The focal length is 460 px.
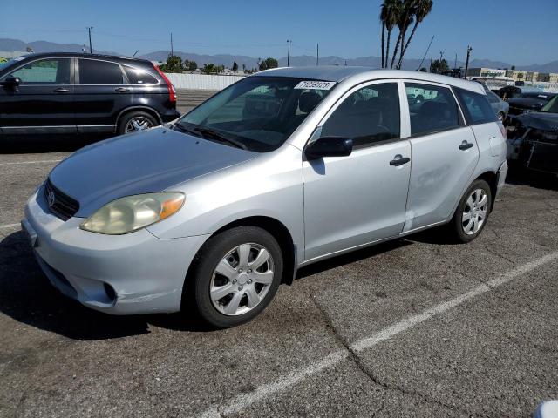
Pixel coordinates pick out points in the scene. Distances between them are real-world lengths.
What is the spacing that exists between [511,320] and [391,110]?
1850 mm

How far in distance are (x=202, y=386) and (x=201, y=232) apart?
84cm

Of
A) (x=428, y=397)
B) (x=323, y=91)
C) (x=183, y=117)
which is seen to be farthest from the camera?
(x=183, y=117)

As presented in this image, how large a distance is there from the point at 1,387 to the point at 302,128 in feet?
7.72

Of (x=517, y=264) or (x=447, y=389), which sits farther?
(x=517, y=264)

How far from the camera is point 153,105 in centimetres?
838

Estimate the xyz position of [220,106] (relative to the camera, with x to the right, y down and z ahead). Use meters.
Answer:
(-0.53, -0.93, 4.17)

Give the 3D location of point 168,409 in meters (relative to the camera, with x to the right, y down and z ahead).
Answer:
(-0.55, 1.00, 2.29)

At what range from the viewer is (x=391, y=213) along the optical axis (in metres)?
3.81

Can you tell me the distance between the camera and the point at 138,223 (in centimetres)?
258

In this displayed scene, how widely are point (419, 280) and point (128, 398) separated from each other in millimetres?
2519

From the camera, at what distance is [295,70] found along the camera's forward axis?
4.11m

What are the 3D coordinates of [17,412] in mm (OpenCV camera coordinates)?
(-1260, 982, 2223)

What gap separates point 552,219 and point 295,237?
4324 millimetres

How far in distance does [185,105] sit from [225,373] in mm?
15867

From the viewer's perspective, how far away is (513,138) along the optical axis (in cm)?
781

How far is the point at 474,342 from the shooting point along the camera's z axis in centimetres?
301

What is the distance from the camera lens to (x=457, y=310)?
3.43 meters

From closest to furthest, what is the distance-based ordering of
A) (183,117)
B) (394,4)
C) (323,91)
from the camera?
(323,91), (183,117), (394,4)

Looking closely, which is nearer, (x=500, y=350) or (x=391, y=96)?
(x=500, y=350)

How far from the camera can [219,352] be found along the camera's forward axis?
2.77 metres

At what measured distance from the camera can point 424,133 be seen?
3982 millimetres

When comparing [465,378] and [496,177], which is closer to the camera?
[465,378]
